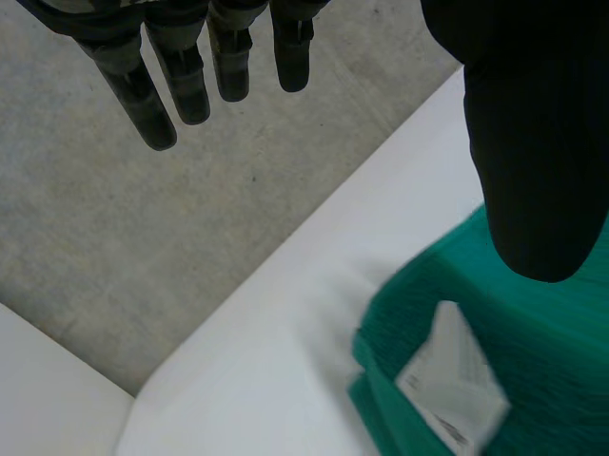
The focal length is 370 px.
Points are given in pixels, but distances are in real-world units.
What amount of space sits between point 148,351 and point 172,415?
0.21 metres

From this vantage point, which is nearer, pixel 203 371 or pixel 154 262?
pixel 203 371

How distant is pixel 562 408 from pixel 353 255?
231 mm

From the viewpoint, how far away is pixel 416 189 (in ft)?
1.19

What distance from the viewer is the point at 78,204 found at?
1.663 ft

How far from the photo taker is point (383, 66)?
1.876ft

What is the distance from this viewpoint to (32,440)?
36.2 cm

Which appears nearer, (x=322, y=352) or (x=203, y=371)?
(x=322, y=352)

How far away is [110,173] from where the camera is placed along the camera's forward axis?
0.51 meters

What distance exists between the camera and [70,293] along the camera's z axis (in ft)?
1.71

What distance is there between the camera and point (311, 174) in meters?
0.57

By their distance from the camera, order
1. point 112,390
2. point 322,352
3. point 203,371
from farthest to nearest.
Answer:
point 112,390, point 203,371, point 322,352

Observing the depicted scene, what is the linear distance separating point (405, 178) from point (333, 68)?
0.25 metres

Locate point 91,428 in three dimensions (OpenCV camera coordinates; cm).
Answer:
(-24.8, 23.0, 43.0)

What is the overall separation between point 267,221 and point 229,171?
9.3cm

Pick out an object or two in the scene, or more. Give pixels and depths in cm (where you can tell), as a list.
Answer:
- white label (452, 385)
- towel (552, 361): 14.3 cm

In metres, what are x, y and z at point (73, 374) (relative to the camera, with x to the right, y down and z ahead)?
(-0.303, 0.189, 0.485)

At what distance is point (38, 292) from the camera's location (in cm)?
51.2
